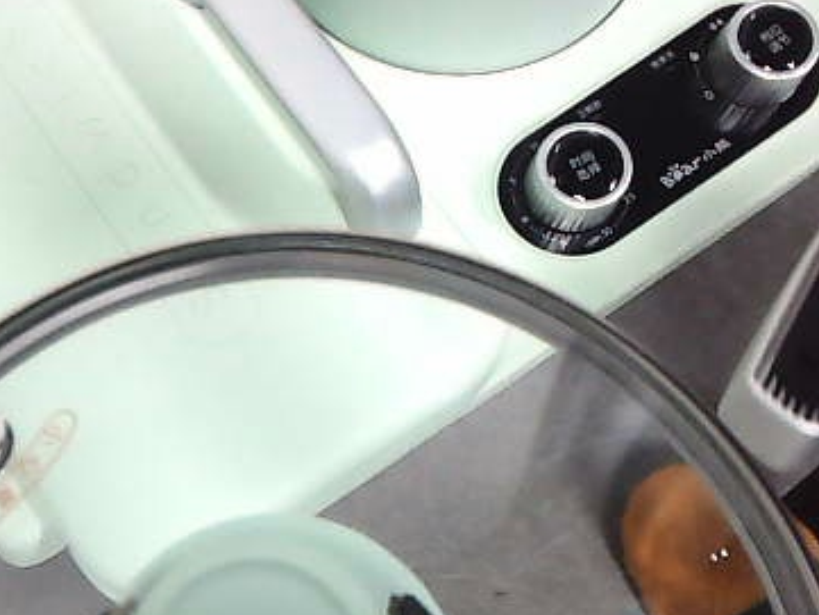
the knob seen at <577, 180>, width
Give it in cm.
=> 3.3 centimetres.
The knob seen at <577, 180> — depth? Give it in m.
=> 0.352 metres.
